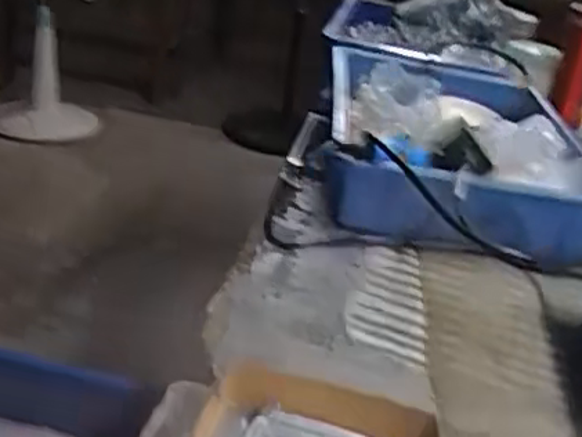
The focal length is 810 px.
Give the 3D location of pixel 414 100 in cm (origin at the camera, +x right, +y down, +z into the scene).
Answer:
(15.3, -14.7, 100.3)

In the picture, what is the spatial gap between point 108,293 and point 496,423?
3.882 feet

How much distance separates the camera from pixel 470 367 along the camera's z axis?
59.9cm

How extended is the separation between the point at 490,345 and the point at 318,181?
1.003ft

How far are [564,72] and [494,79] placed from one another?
11.3 centimetres

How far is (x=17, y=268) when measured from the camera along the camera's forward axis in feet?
5.432

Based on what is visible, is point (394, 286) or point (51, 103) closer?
point (394, 286)

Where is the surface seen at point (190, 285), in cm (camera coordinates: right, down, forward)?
(-19.2, 12.7, 153.8)

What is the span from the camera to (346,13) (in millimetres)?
1364

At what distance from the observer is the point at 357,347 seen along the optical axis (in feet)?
2.016

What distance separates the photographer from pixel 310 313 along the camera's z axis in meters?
0.639

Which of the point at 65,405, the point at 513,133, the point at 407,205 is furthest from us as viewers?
the point at 513,133

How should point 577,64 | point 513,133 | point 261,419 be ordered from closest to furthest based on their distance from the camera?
point 261,419 → point 513,133 → point 577,64

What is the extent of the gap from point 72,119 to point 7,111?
9.15 inches

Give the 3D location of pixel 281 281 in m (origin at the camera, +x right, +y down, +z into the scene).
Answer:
(-0.008, 0.052, 0.666)

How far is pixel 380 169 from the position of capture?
0.728 meters

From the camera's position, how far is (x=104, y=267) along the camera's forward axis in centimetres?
161.2

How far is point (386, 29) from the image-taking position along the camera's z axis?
124.9 cm

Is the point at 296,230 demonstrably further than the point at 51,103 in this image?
No

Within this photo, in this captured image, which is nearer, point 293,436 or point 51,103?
point 293,436

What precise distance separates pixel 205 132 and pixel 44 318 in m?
0.852

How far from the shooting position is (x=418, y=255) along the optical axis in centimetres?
74.3

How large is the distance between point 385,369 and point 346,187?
0.669 ft
